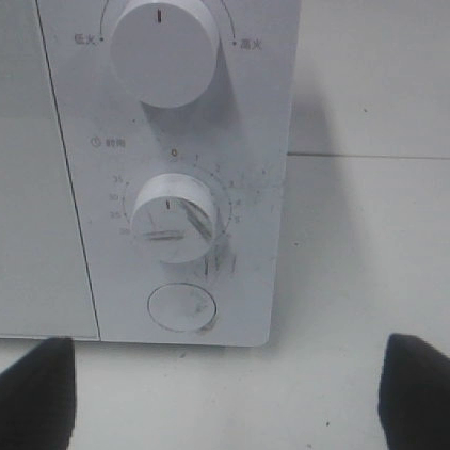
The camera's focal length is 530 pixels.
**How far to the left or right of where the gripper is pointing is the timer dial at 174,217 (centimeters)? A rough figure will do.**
2 cm left to line up with the timer dial at 174,217.

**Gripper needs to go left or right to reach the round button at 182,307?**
Confirmed: left.

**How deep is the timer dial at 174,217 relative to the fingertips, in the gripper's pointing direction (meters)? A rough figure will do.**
Roughly 0.11 m.

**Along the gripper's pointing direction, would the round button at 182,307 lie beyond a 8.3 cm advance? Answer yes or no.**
Yes.

